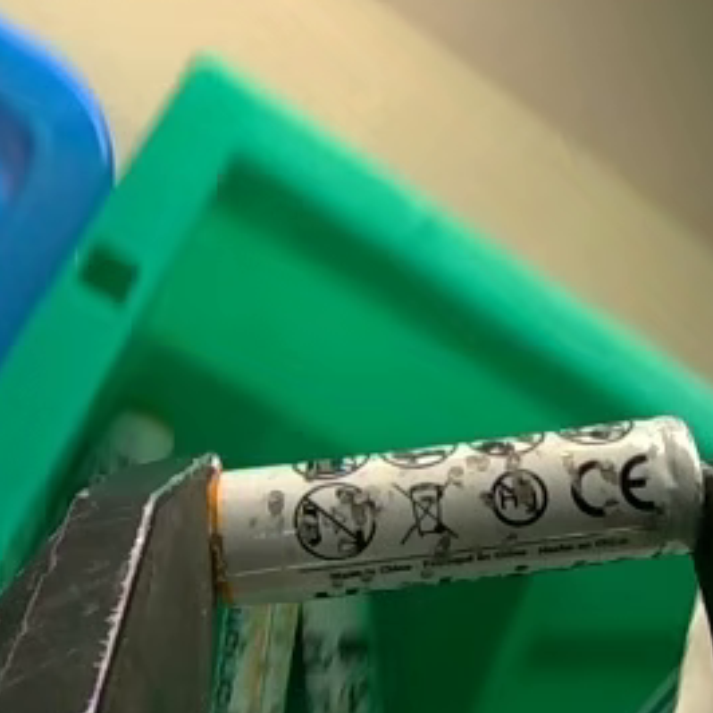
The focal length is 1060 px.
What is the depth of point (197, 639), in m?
0.096
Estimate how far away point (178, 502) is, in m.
0.091
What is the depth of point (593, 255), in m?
0.252
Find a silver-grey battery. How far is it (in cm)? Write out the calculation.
Location: (593, 494)
Edges: (449, 446), (466, 576)
Span in pixels = sqrt((466 - 449)^2 + (576 - 446)^2) = 131 px
True span: about 1.3 cm
Distance from the camera = focal length * true span / span in pixels = 1060 * 1.3 / 131 = 10.5 cm
